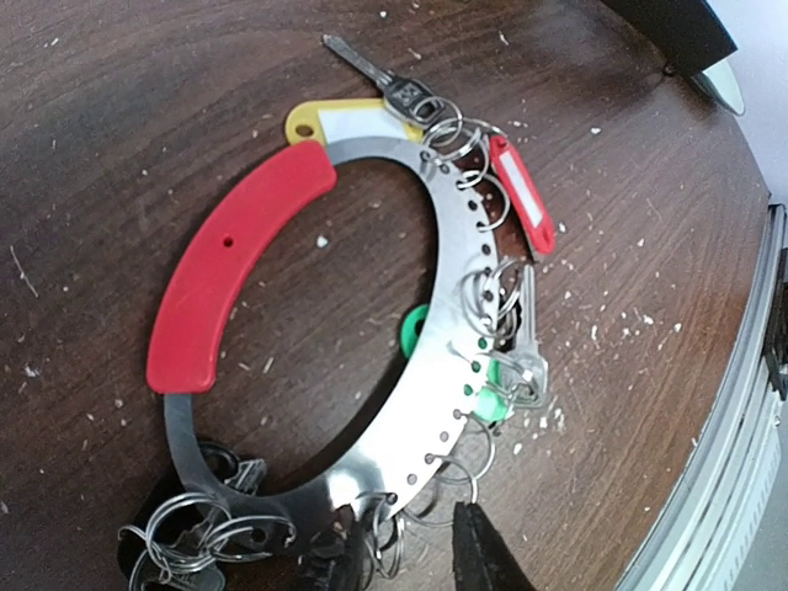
<question>If this camera image were flipped horizontally twice, which side of the red tag located at 507,163 would the yellow tag located at 326,122 be on: left or right?</question>
<answer>Left</answer>
<question>Cutting a strip off one side of this photo to lose the yellow tag located at 326,122 but keep the red tag located at 507,163, which side should I cut, left or right?</question>
<answer>Left</answer>
<question>For the silver key located at 523,378 to come early in a sideways sweep across the picture, which side should the sweep start on, right or left?</question>
<answer>Right</answer>
